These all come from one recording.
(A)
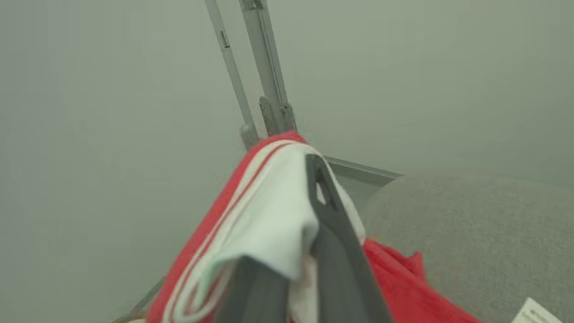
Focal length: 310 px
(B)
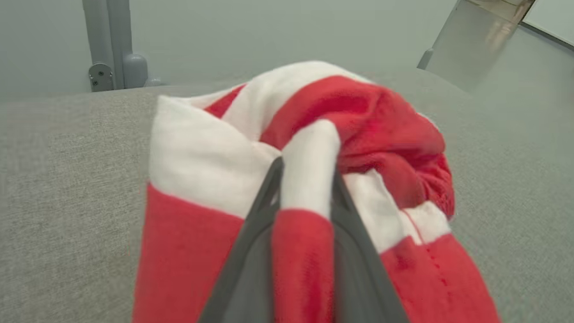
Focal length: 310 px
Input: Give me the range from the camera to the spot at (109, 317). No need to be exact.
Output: 15 cm.
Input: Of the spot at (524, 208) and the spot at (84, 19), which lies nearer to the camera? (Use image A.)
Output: The spot at (524, 208).
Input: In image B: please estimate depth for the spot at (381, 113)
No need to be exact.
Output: 10 cm.
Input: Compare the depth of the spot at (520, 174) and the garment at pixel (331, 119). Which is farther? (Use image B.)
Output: The spot at (520, 174).
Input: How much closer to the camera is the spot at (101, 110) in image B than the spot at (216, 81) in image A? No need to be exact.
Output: 38 cm.
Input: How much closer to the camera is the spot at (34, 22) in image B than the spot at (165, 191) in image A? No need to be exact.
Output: 17 cm.
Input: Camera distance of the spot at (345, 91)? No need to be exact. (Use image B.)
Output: 9 cm.
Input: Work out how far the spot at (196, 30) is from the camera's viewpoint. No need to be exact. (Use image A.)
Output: 58 cm.
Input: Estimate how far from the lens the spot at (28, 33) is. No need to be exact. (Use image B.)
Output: 45 cm.
